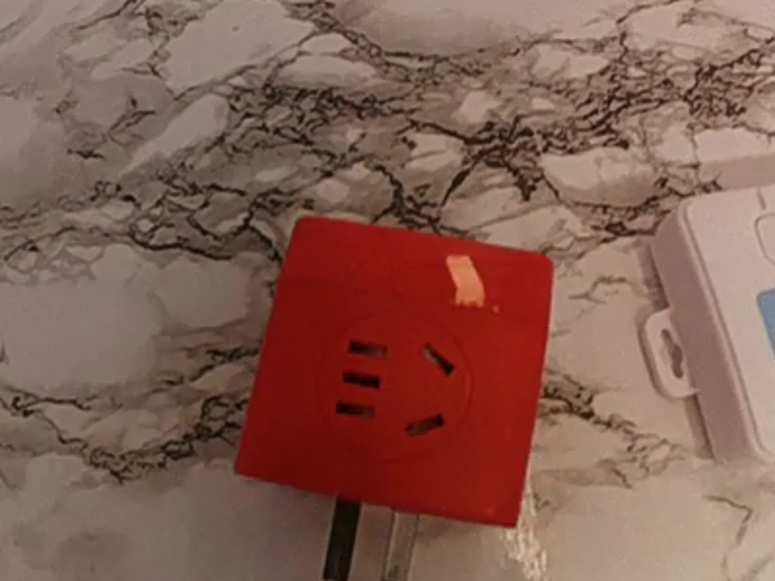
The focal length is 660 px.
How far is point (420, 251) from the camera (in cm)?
13.9
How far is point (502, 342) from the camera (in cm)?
13.3
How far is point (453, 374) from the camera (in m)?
0.13
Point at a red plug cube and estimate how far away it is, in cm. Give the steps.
Location: (395, 393)
Opposite edges: (264, 347), (538, 394)
Size in pixels = √((538 − 264)² + (394 − 347)²) = 278 px
Real size ≈ 5.7 cm
Distance from the camera = focal length × real size ÷ size in pixels = 660 × 5.7 ÷ 278 = 13.5 cm
